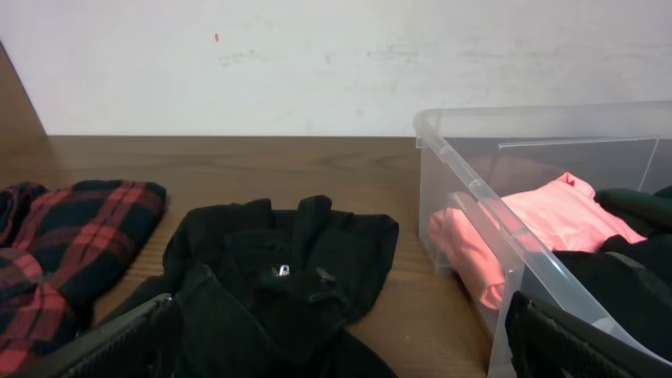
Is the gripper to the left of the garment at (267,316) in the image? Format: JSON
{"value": false}
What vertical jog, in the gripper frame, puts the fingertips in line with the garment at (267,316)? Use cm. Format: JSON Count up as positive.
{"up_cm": -8.8}
